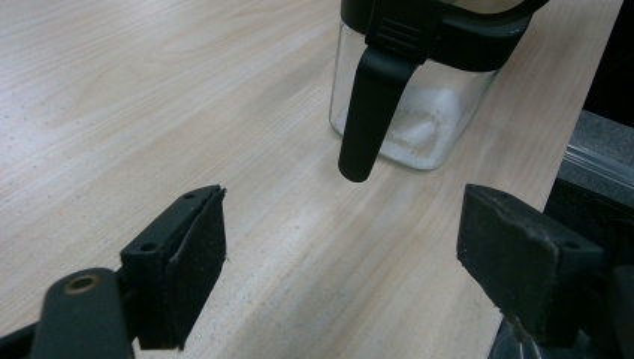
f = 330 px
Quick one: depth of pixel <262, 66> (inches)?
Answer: 9.1 inches
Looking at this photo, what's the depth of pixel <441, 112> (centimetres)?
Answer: 15.1 centimetres
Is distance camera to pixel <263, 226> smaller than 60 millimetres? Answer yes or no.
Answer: no
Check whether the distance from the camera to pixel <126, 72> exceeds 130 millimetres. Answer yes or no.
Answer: yes
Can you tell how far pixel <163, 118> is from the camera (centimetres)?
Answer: 19.3 centimetres
